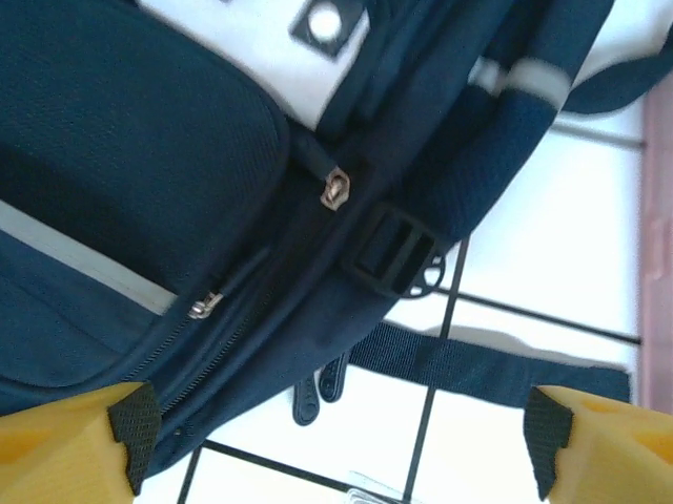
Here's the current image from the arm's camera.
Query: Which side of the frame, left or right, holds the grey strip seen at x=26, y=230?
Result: left
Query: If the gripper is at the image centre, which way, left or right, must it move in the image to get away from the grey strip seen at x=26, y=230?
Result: right
